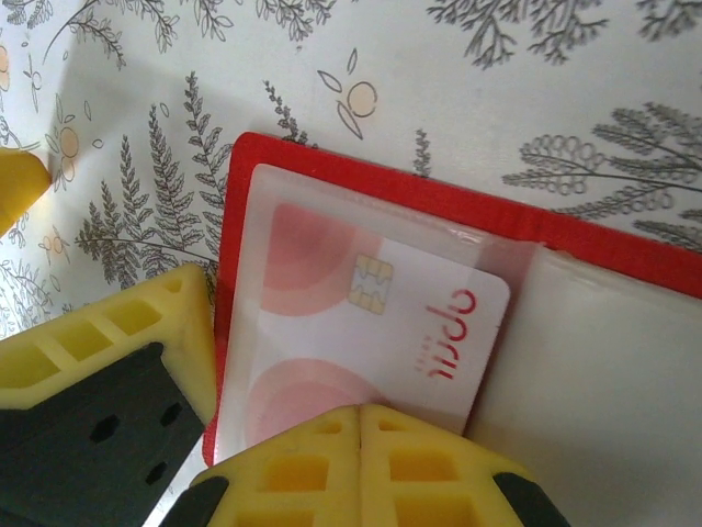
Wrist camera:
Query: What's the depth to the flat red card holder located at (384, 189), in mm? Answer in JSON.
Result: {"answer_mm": 89}
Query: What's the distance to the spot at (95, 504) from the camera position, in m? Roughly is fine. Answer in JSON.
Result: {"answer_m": 0.09}
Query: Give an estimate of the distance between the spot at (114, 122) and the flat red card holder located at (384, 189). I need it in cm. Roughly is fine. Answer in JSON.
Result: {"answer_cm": 11}
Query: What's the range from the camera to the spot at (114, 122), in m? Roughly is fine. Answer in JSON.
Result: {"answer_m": 0.14}
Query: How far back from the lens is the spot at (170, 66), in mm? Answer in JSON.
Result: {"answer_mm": 122}
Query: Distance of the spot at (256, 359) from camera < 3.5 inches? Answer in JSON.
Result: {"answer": false}
